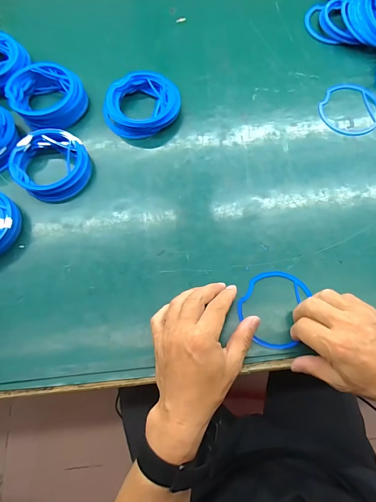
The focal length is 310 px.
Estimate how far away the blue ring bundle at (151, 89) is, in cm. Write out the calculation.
Edges: (103, 105), (181, 105)
Physical size ≈ 11.4 cm
Size in pixels = 181 - 103 = 78 px
Distance = focal length * physical size / size in pixels = 310 * 11.4 / 78 = 45.3 cm
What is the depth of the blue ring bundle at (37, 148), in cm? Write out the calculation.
Edges: (8, 166), (92, 166)
Physical size ≈ 11.6 cm
Size in pixels = 92 - 8 = 84 px
Distance = focal length * physical size / size in pixels = 310 * 11.6 / 84 = 42.8 cm
